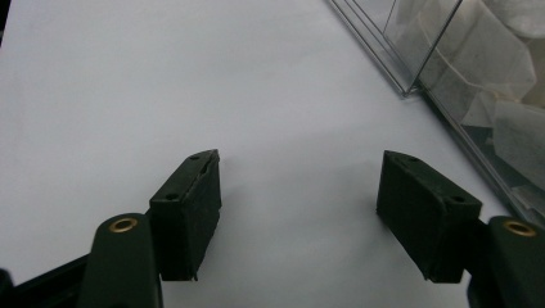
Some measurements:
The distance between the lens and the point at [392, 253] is 99 millimeters.
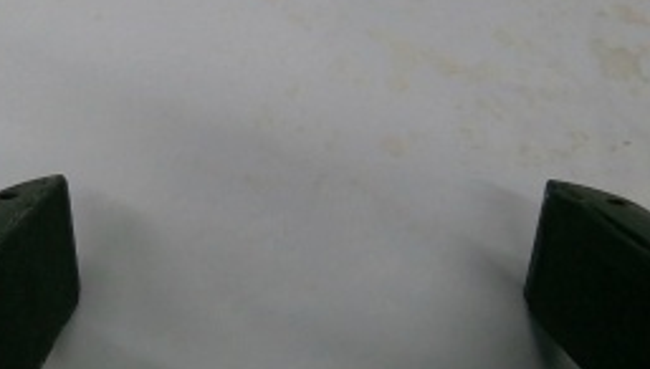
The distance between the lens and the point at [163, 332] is 95 millimeters.
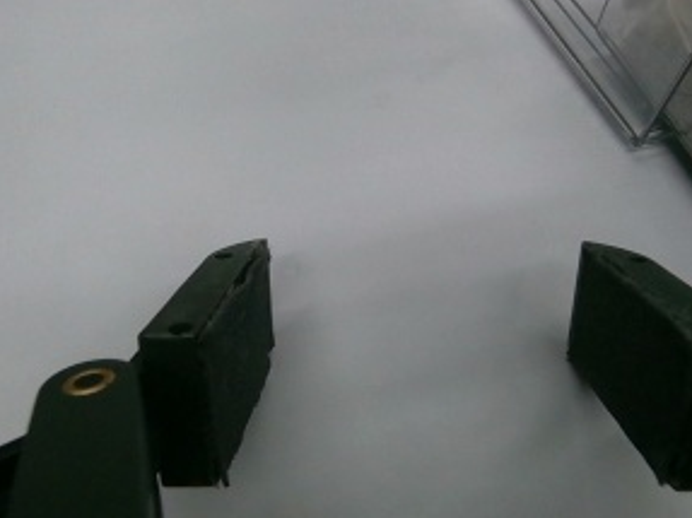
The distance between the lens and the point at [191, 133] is 141 millimeters.
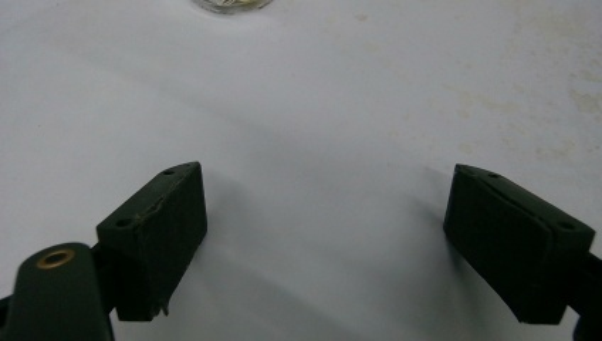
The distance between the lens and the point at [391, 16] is 152 millimeters.
